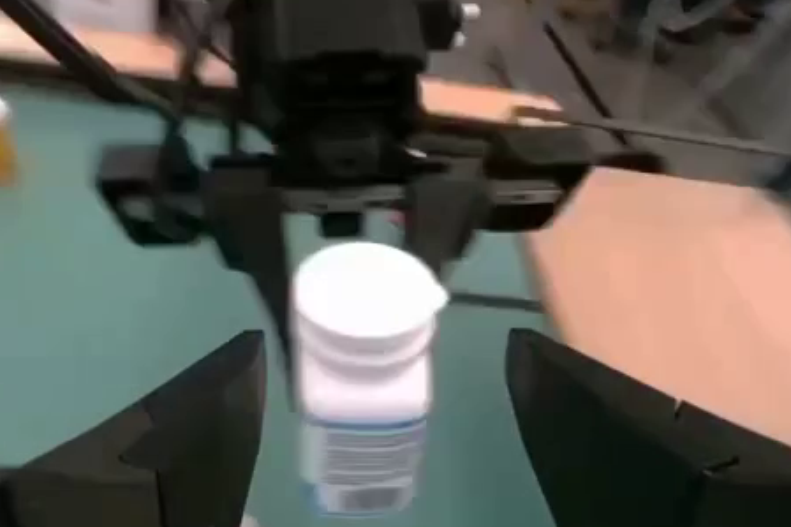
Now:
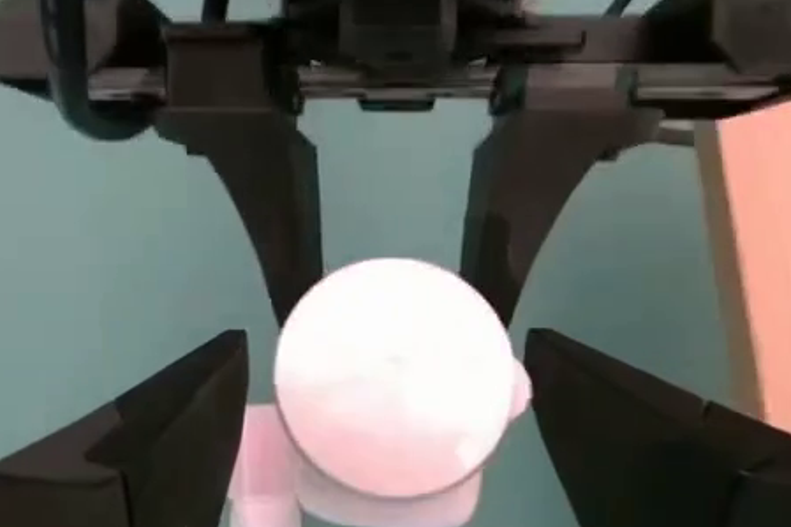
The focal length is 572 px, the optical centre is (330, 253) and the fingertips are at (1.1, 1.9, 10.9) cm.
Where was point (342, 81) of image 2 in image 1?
[312, 195]
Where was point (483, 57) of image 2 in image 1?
[389, 180]
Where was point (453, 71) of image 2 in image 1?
[377, 186]
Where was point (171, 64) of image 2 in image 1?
[210, 185]
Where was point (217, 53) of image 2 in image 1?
[243, 171]
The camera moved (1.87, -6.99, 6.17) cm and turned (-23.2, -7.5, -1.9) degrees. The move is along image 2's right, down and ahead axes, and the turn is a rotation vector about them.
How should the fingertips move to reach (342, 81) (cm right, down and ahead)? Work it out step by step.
Match in image 1: (312, 195)
Lens distortion: small
Without the rotation = (312, 195) rotated by (23.2, 7.5, 1.9) degrees = (397, -65)
Shift in y = -65 - 81 = -146 px
Pixels from centre = -65 - 253 = -318 px
Depth = (focal length × move down - pixels from centre × move ahead) / shift = (572 × (-6.99) - (-318) × 6.17) / (-146) = (-3998.28 - (-1962.06)) / (-146) = -2036.22 / (-146) = 13.9 cm
Right of the camera = (x - centre x) × depth / focal length = (342 - 330) × 13.9 / 572 = 0.3 cm
Down from the camera = (y - centre y) × depth / focal length = (81 - 253) × 13.9 / 572 = -4.2 cm
Offset = (right, down, depth) - fingertips = (0.3, -4.2, 13.9) - (1.1, 1.9, 10.9) = (-0.8, -6.1, 3.0) cm
Between the fingers? no
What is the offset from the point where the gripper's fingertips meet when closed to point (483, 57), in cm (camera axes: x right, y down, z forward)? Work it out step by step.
Match in image 1: (389, 180)
Lens distortion: small
Without the rotation = (389, 180) rotated by (23.2, 7.5, 1.9) degrees = (490, -85)
Shift in y = -85 - 57 = -142 px
Pixels from centre = -85 - 253 = -338 px
Depth = (focal length × move down - pixels from centre × move ahead) / shift = (572 × (-6.99) - (-338) × 6.17) / (-142) = (-3998.28 - (-2085.46)) / (-142) = -1912.82 / (-142) = 13.5 cm
Right of the camera = (x - centre x) × depth / focal length = (483 - 330) × 13.5 / 572 = 3.6 cm
Down from the camera = (y - centre y) × depth / focal length = (57 - 253) × 13.5 / 572 = -4.6 cm
Offset = (right, down, depth) - fingertips = (3.6, -4.6, 13.5) - (1.1, 1.9, 10.9) = (2.5, -6.5, 2.6) cm
Between the fingers? no
